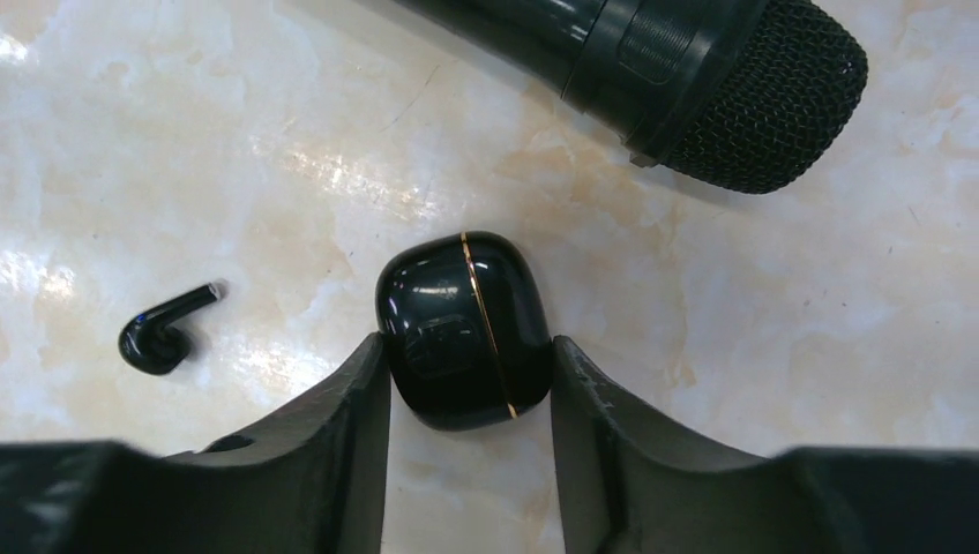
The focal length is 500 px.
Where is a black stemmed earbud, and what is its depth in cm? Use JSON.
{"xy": [163, 331], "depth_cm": 14.6}
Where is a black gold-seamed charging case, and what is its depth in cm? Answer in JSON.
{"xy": [461, 302], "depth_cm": 12.8}
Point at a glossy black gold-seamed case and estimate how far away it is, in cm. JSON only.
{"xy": [466, 331], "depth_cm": 12.8}
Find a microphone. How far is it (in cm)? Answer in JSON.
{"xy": [739, 94], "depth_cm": 10.2}
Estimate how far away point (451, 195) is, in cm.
14.9
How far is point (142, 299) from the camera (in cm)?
15.3
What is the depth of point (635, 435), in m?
0.080
